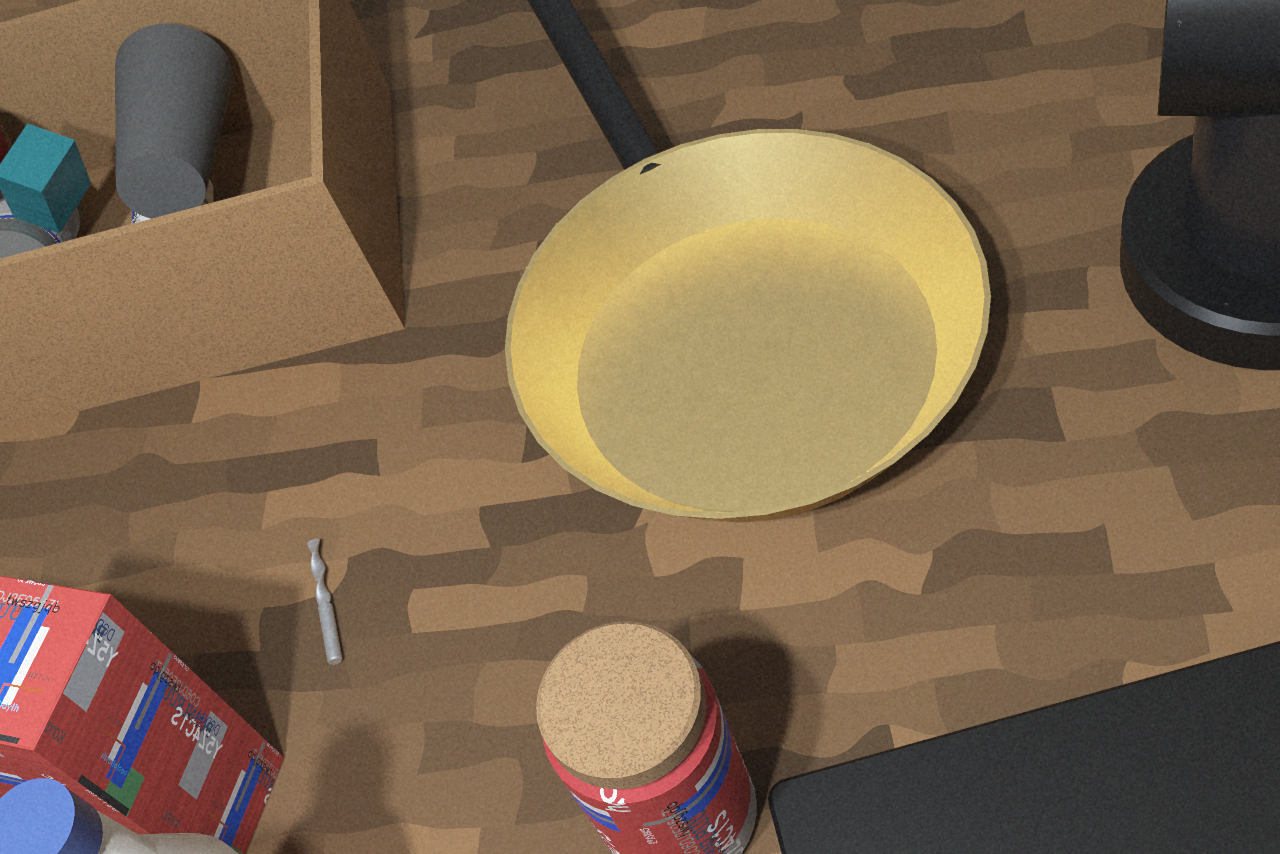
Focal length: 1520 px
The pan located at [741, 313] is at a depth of 31.4 inches.
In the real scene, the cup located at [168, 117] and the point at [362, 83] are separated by 4.5 inches, point to point.
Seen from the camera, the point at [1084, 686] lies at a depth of 25.6 inches.
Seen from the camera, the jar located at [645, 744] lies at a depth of 21.3 inches.
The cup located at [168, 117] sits 32.8 inches from the camera.
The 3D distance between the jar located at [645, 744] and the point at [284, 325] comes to 15.3 inches.
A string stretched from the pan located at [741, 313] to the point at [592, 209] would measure 3.9 inches.
